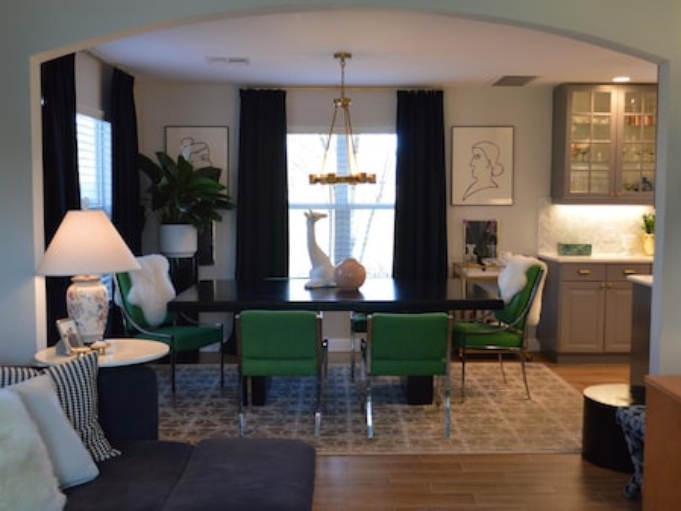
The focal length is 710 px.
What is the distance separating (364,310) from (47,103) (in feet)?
7.76

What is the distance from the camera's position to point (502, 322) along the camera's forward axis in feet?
17.4

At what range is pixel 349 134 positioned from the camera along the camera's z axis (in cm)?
660

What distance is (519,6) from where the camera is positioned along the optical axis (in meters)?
3.60

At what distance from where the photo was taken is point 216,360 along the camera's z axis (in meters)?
6.54

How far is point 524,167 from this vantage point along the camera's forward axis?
22.3 feet

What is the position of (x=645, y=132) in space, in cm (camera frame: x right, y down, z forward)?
(280, -113, 647)

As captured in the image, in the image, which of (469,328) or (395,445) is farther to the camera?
(469,328)

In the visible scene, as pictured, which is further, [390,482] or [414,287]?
[414,287]

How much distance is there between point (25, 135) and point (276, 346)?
5.92 feet

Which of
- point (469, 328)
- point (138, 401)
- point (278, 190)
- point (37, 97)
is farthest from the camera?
point (278, 190)

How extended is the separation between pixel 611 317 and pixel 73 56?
4.82 metres

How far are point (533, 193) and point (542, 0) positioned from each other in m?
3.40

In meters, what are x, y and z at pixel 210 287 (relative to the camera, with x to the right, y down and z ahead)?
(-0.97, 0.24, 5.27)

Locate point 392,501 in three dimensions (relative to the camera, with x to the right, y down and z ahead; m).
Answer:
(0.25, 1.19, 3.43)

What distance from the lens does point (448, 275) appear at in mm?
6726

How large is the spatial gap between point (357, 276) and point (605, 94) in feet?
10.3

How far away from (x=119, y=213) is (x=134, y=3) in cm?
254

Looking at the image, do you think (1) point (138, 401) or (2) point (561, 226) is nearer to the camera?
(1) point (138, 401)

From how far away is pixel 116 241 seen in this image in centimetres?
339

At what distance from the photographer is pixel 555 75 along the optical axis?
6051mm

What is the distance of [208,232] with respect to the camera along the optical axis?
670 centimetres

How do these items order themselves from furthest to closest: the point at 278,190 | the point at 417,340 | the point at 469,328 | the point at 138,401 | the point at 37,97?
1. the point at 278,190
2. the point at 469,328
3. the point at 417,340
4. the point at 37,97
5. the point at 138,401
